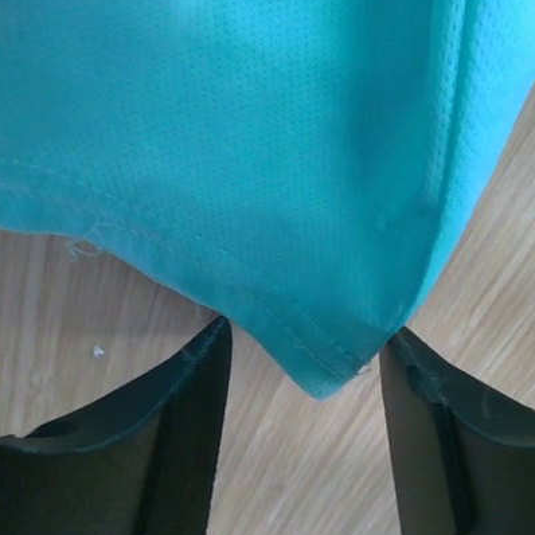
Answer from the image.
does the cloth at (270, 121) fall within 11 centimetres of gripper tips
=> Yes
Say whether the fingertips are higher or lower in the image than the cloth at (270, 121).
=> Lower
